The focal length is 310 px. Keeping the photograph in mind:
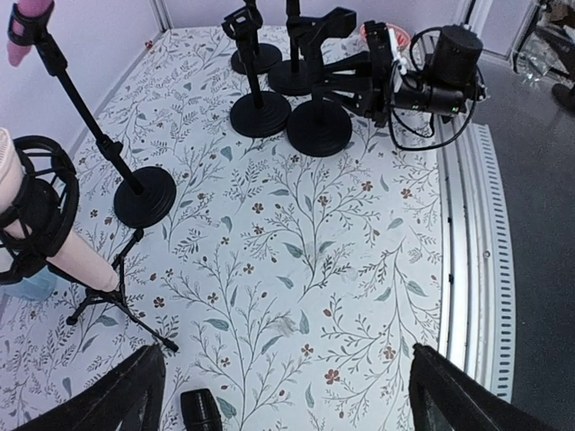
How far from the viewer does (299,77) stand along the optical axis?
0.568m

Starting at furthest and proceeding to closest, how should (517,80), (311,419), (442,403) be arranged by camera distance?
1. (517,80)
2. (311,419)
3. (442,403)

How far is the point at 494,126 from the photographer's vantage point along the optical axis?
51.1 cm

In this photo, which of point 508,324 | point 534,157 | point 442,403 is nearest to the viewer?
point 442,403

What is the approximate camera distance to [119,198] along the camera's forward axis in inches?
17.87

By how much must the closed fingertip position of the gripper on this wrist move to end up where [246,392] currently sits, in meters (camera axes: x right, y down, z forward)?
(-0.047, 0.170, 0.236)

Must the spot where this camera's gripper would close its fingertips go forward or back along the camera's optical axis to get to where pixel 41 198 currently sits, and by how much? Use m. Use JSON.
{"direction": "forward", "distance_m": 0.046}

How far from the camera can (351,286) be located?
15.24 inches

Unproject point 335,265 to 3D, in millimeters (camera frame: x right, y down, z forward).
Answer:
(68, 72, 402)

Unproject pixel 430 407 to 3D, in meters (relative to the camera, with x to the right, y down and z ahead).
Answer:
(0.046, 0.062, 0.076)

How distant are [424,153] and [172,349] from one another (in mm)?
492

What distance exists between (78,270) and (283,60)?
1.919ft

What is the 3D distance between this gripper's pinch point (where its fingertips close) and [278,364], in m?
0.286

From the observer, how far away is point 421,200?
0.440 m

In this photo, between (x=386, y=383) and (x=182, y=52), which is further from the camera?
(x=182, y=52)

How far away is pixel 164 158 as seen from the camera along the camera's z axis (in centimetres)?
50.9

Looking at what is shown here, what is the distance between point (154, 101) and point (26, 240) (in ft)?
1.777

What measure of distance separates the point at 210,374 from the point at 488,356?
1.216 feet

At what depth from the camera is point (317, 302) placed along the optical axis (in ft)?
1.248

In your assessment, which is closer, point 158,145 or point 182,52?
point 158,145

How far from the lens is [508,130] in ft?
1.660

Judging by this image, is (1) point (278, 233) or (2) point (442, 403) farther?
(1) point (278, 233)

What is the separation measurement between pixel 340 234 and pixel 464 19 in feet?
1.143

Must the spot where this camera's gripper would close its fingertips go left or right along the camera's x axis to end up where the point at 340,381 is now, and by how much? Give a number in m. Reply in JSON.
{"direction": "right", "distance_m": 0.067}

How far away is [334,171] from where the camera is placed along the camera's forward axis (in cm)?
47.3

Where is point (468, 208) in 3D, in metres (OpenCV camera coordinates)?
(0.292, -0.004, 0.428)

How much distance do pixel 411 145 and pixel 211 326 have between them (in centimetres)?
42.9
